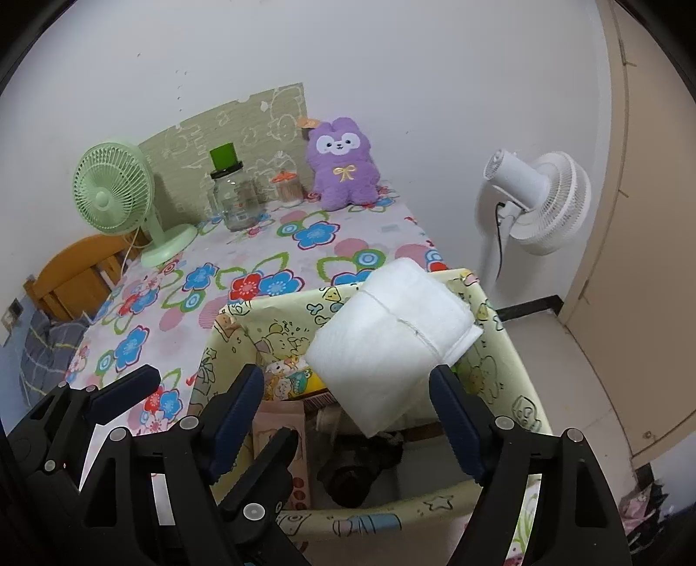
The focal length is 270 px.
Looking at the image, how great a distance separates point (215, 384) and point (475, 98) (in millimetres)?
775

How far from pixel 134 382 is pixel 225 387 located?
0.216ft

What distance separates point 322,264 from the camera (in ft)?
1.265

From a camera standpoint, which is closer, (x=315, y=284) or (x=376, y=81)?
(x=315, y=284)

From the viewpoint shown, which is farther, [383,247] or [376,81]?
[376,81]

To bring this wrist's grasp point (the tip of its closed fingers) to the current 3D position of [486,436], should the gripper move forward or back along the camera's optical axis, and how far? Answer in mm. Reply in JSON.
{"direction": "back", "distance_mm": 64}

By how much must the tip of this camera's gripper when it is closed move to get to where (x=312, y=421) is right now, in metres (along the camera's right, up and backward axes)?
(-0.024, -0.048, -0.041)

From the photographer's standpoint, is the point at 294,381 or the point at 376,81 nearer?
the point at 294,381

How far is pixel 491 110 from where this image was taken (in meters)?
0.501

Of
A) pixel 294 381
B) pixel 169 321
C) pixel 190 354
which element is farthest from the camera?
pixel 169 321

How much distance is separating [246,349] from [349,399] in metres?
0.109

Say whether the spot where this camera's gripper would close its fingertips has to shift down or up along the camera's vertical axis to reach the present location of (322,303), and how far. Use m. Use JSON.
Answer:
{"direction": "up", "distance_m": 0.033}

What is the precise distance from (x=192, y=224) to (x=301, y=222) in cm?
32.4

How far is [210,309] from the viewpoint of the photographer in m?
0.350

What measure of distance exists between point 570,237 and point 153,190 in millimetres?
883

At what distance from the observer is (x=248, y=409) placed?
90mm

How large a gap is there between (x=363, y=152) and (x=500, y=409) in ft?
1.701

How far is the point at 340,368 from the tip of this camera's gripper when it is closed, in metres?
0.008

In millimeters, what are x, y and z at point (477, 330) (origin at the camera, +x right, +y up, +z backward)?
(72, -17, -133)

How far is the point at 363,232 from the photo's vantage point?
0.437m

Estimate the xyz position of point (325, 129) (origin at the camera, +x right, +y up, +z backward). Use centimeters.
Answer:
(-4.5, 36.9, -49.9)

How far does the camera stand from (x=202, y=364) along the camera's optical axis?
0.153 m

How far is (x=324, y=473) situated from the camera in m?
0.144

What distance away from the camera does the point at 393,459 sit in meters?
0.158

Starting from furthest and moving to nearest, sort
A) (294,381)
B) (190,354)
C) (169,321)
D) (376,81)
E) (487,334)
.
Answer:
(376,81) → (169,321) → (190,354) → (294,381) → (487,334)

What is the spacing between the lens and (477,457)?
63 mm

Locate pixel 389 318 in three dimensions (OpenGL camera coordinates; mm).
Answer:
(22, -10, -135)
